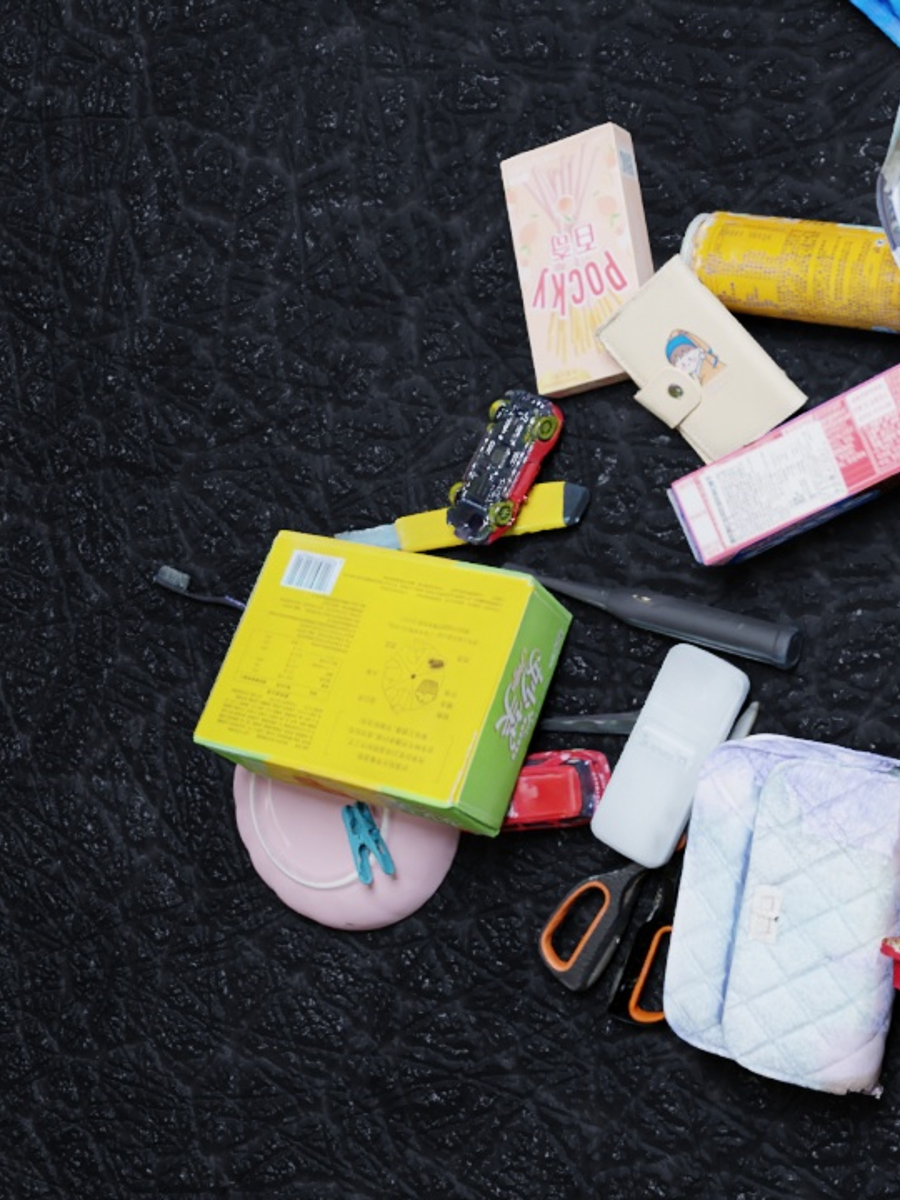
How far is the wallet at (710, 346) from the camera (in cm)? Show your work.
Endpoints: (632, 297), (758, 438)
Physical size ≈ 11.4 cm
Size in pixels = √((758 - 632)² + (438 - 297)²) = 189 px
Focal length ≈ 1530 px
Distance = focal length × physical size / size in pixels = 1530 × 11.4 / 189 = 92.3 cm
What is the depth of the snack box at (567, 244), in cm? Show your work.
Endpoints: (567, 136), (608, 384)
Physical size ≈ 16.0 cm
Size in pixels = √((608 - 567)² + (384 - 136)²) = 251 px
Distance = focal length × physical size / size in pixels = 1530 × 16.0 / 251 = 97.5 cm
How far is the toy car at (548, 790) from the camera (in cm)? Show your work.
Endpoints: (502, 830), (605, 755)
Physical size ≈ 8.3 cm
Size in pixels = √((605 - 502)² + (830 - 755)²) = 127 px
Distance = focal length × physical size / size in pixels = 1530 × 8.3 / 127 = 100.0 cm
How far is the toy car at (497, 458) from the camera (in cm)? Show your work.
Endpoints: (537, 394), (467, 544)
Physical size ≈ 10.7 cm
Size in pixels = √((537 - 467)² + (544 - 394)²) = 166 px
Distance = focal length × physical size / size in pixels = 1530 × 10.7 / 166 = 98.6 cm
